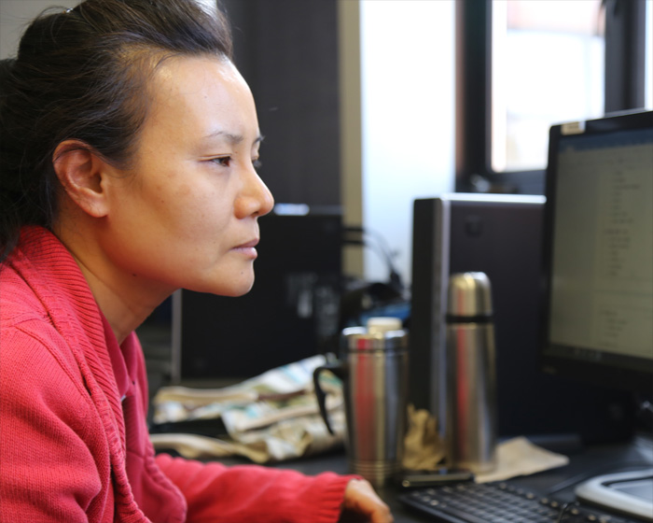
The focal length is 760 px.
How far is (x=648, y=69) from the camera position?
5.86 feet

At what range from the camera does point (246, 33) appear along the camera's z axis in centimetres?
243

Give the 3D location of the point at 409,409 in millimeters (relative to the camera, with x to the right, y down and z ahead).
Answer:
(121, 215, 1098)

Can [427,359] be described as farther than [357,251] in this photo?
No

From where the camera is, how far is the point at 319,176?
8.25ft

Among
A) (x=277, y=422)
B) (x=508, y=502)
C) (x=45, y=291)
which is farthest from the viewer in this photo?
(x=277, y=422)

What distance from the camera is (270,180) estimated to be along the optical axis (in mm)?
2369

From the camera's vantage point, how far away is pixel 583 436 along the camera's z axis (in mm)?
1181

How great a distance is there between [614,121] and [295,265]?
0.97m

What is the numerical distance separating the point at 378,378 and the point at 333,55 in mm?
1644

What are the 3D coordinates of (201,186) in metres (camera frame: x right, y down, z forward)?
(-0.13, -0.08, 0.76)

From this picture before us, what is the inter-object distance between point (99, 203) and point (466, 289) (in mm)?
515

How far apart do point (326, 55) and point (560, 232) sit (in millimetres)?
1607

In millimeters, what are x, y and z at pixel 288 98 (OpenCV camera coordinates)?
(-127, -545, 2535)

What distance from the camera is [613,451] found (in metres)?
1.15

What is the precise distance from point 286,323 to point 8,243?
1071mm

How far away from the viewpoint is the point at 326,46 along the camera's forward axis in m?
2.48

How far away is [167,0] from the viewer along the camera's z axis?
0.82m

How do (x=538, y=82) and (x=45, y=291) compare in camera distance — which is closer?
(x=45, y=291)

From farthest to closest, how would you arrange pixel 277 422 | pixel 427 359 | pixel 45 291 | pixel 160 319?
pixel 160 319
pixel 277 422
pixel 427 359
pixel 45 291

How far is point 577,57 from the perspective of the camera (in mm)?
2105

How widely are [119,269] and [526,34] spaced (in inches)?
73.2

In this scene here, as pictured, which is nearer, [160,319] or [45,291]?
[45,291]
